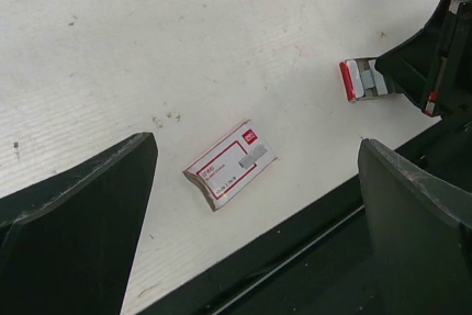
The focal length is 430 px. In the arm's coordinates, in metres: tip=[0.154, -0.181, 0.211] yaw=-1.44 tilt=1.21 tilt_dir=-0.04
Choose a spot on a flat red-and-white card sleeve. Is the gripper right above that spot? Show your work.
Flat red-and-white card sleeve: at (231, 165)
Spot straight below the gripper: (159, 188)
Gap right in the picture ≈ 0.051 m
Gap up in the picture ≈ 0.020 m
Picture right, in the arm's axes = (cos(yaw), sin(yaw)) = (cos(-1.44), sin(-1.44)) = (0.130, -0.991)
Picture up, in the arm's axes = (-sin(yaw), cos(yaw)) = (0.991, 0.130)
Move = gap right × picture right + gap up × picture up = 0.051 × (0.130, -0.991) + 0.020 × (0.991, 0.130) = (0.026, -0.048) m
New position = tip + move = (0.154, -0.181) + (0.026, -0.048) = (0.180, -0.229) m
Length of the move = √(0.026² + (-0.048)²) = 0.055 m
Lined up (within 0.02 m)? 0.055 ≥ 0.02, so no
